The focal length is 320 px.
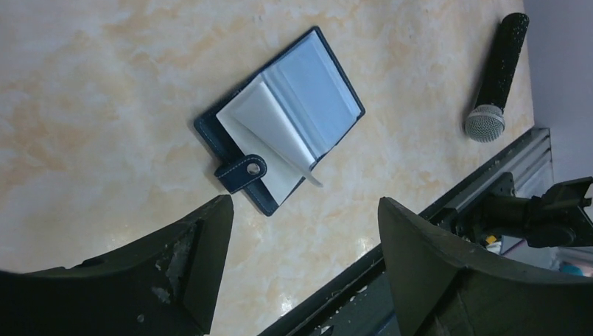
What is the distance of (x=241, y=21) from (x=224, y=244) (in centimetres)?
19.9

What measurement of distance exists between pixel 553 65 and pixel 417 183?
1.532ft

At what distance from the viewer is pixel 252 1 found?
0.874 feet

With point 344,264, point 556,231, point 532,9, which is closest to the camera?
point 344,264

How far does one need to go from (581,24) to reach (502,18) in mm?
176

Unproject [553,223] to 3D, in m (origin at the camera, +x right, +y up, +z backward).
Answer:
(0.335, -0.072, -0.404)

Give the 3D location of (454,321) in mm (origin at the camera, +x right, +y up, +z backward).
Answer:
(36, -35, -72)

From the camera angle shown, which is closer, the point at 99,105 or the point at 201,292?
the point at 201,292

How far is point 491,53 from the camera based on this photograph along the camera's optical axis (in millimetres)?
490

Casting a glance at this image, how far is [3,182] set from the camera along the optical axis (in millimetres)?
186

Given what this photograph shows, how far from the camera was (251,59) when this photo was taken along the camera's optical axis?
0.885 ft

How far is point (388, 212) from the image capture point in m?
0.129

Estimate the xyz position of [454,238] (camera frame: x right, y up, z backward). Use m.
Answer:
(0.047, -0.021, -0.094)

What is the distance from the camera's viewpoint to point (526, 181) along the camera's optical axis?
61.1cm

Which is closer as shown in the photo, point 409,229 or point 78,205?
point 409,229

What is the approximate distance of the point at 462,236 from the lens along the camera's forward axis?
46.9 centimetres

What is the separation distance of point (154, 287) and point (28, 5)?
0.682 feet

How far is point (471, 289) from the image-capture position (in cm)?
6.5

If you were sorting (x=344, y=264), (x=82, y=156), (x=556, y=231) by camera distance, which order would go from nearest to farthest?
1. (x=82, y=156)
2. (x=344, y=264)
3. (x=556, y=231)

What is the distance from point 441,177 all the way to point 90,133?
0.414 meters

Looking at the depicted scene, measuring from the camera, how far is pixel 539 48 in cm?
62.0

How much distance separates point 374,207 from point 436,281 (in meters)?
0.291

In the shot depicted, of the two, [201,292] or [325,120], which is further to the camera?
[325,120]
